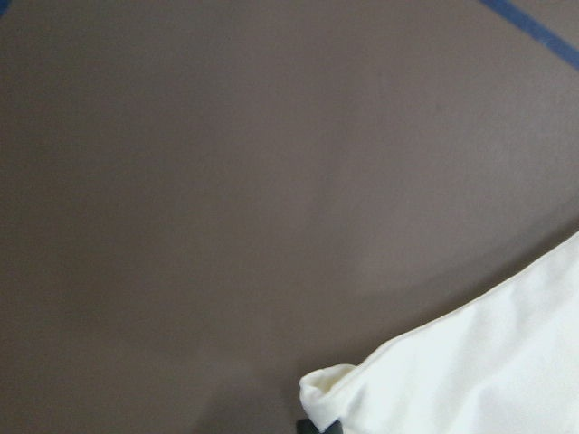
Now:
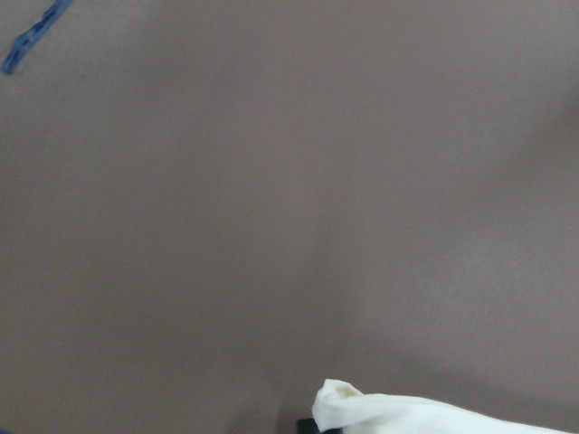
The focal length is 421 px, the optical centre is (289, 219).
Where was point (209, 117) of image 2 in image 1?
out of view
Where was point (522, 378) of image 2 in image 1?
out of view
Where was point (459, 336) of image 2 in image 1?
out of view
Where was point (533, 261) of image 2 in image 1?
out of view
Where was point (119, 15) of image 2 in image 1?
out of view
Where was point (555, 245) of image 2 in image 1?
out of view
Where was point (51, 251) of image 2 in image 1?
out of view
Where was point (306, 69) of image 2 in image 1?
out of view
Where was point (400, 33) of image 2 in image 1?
out of view
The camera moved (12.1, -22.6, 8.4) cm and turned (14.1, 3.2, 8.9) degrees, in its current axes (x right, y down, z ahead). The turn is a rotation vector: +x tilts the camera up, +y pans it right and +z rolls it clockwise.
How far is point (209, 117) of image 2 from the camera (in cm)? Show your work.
Match in image 1: out of view, so can't triangulate
Depth by eye ≈ 23.3 cm
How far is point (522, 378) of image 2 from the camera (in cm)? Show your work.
Match in image 1: out of view, so can't triangulate
Depth by eye ≈ 20.5 cm
